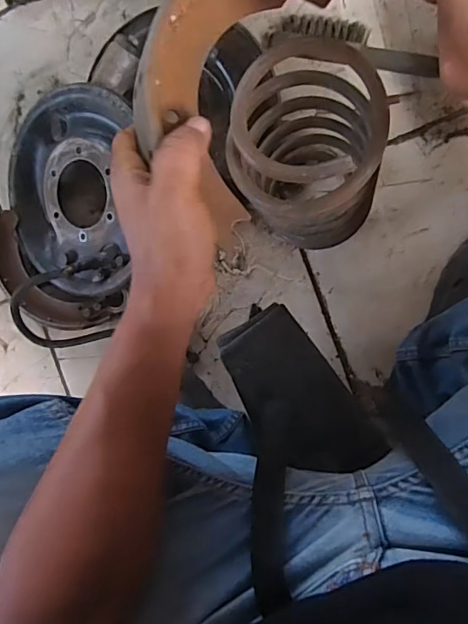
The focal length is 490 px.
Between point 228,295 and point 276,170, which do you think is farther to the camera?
point 228,295

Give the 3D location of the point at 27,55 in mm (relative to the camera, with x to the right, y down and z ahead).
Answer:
(-309, -385, 742)

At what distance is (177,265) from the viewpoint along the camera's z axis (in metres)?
0.293

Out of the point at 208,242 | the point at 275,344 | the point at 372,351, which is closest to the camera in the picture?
the point at 208,242

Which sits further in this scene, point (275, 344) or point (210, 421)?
point (210, 421)

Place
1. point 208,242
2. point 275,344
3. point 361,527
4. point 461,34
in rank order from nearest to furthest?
point 461,34 → point 208,242 → point 361,527 → point 275,344

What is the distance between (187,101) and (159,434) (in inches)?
8.49

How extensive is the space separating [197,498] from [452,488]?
18.0cm

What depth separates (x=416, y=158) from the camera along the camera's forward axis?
2.116 ft

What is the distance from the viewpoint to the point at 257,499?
1.226 feet

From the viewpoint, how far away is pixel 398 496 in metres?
0.364

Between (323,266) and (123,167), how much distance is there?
41.3 centimetres

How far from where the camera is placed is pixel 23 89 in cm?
74.1

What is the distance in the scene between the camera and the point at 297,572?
35.5cm

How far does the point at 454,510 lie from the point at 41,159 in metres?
0.671

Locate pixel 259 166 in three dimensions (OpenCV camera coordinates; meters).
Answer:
(0.020, -0.112, 0.377)

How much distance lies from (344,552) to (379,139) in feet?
1.022

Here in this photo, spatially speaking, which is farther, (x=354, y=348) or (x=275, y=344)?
(x=354, y=348)

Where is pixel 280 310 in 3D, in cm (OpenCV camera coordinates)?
(5.2, -0.1, 53.7)

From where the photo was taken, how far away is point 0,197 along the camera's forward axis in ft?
2.486

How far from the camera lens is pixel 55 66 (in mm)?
734

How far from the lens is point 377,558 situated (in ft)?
1.138

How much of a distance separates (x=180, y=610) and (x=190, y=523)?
58mm
